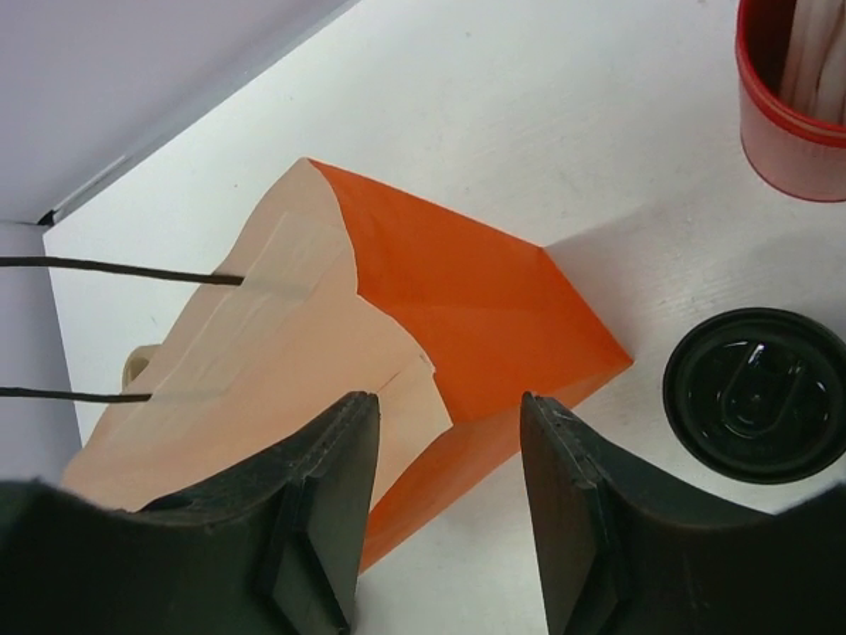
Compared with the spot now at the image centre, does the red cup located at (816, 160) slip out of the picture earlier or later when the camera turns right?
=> later
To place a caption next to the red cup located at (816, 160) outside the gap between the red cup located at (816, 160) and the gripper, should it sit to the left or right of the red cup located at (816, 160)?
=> right
